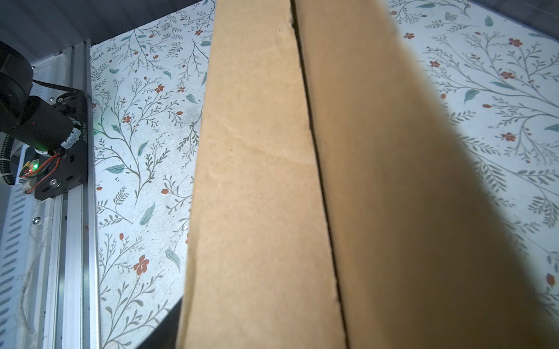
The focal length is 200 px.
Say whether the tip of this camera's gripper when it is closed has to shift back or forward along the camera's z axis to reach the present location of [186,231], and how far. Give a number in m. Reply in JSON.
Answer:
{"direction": "forward", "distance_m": 0.146}

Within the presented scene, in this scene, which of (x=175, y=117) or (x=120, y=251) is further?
(x=175, y=117)

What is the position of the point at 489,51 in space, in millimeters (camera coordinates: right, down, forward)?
(340, -170, 303)

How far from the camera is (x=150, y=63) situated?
40.5cm

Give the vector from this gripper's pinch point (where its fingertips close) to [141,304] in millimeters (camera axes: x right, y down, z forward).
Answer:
(-137, 86, 117)

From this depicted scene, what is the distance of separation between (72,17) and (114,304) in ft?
1.93

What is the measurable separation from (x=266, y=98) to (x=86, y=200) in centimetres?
33.4

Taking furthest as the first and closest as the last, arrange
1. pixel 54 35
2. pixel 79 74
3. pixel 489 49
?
pixel 54 35 > pixel 79 74 > pixel 489 49

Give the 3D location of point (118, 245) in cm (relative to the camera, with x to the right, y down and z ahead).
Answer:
(-18.7, 8.9, 24.4)

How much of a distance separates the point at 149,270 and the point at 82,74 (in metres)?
0.45

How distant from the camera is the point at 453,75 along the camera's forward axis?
0.29 meters

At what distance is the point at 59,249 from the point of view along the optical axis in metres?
0.25

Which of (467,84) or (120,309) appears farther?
(467,84)

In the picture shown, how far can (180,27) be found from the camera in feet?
1.48

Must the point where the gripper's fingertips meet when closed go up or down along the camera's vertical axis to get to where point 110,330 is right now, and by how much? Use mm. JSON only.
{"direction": "down", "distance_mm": 108}

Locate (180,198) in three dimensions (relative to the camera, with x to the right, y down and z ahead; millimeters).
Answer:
(-117, 36, 261)

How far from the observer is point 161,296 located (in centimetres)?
21.3

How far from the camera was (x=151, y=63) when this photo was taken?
0.40 m

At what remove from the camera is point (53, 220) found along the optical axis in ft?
0.89

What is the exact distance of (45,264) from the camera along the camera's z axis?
242 mm

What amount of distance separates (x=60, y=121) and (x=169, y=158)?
7.19 inches

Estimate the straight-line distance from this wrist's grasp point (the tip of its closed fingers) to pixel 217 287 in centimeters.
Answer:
4.4

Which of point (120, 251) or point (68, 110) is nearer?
point (120, 251)

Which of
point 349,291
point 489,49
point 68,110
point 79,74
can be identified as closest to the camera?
point 349,291

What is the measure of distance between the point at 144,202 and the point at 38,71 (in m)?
0.47

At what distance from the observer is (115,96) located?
14.63 inches

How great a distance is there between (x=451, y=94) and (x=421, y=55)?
84 mm
